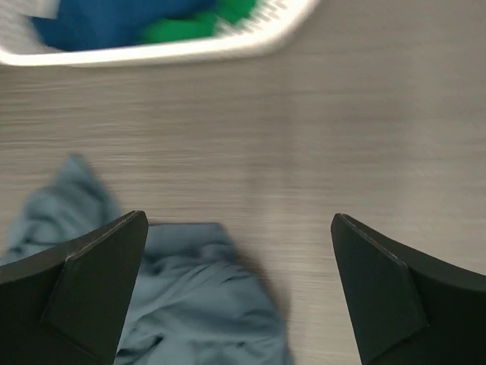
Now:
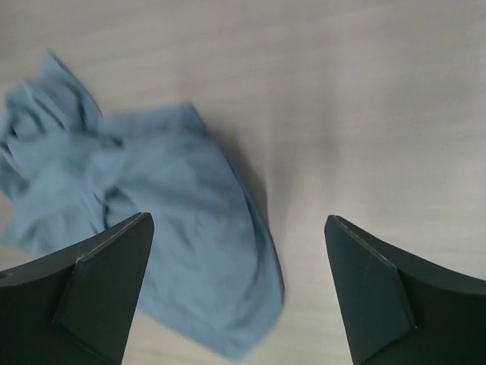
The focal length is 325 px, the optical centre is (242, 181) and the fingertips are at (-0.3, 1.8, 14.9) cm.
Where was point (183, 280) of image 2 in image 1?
out of view
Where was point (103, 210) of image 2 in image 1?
[130, 330]
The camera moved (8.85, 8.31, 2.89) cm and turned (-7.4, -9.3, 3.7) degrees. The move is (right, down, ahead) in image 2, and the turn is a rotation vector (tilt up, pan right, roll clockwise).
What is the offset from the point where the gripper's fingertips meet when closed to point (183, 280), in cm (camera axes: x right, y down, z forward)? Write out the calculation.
Match in image 1: out of view, so can't triangulate
Estimated depth ~ 34.8 cm
Right of the camera = (x - centre x) * depth / focal length = (183 - 242) * 34.8 / 325 = -6.3 cm
Down from the camera = (y - centre y) * depth / focal length = (280 - 181) * 34.8 / 325 = 10.6 cm
From the fingertips = (right, down, depth) - fingertips = (-6.3, 10.6, 34.8) - (-0.3, 1.8, 14.9) = (-6.0, 8.8, 19.9) cm
If I closed now, would that point be between the fingertips? no
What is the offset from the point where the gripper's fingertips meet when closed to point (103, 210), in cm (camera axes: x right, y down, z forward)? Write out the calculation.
Match in image 1: (130, 330)
Lens distortion: small
Corrected for the turn = (130, 330) rotated by (7.4, 9.3, -3.7) degrees = (198, 282)
Parallax in x = 198 - 103 = 95 px
Pixels from centre = 198 - 242 = -44 px
Depth = (focal length * move right - pixels from centre * move ahead) / parallax = (325 * 8.85 - (-44) * 2.89) / 95 = (2876.25 - (-127.16)) / 95 = 3003.41 / 95 = 31.6 cm
Right of the camera = (x - centre x) * depth / focal length = (103 - 242) * 31.6 / 325 = -13.5 cm
Down from the camera = (y - centre y) * depth / focal length = (210 - 181) * 31.6 / 325 = 2.8 cm
From the fingertips = (right, down, depth) - fingertips = (-13.5, 2.8, 31.6) - (-0.3, 1.8, 14.9) = (-13.2, 1.0, 16.7) cm
If I closed now, would that point be between the fingertips? no
